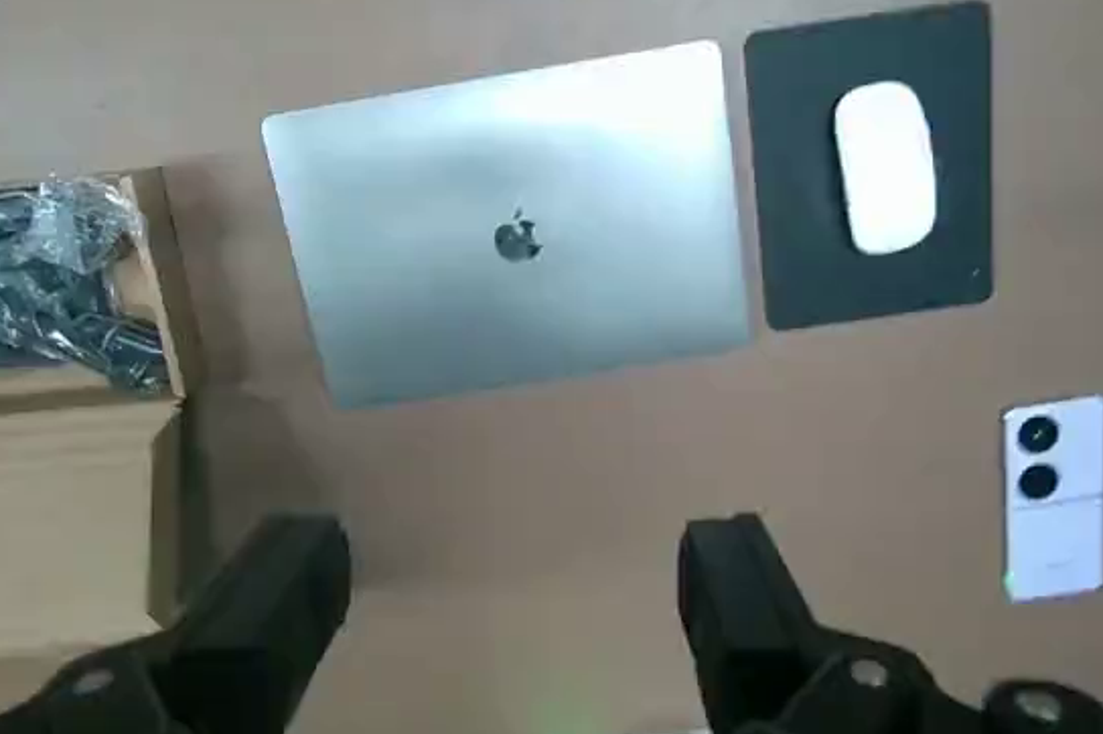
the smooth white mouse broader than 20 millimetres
Yep.
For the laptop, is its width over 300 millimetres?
Nope.
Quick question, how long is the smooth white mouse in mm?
Probably 112 millimetres.
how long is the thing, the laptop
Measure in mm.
Approximately 307 millimetres.
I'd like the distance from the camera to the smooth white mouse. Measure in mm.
The depth is 507 millimetres.
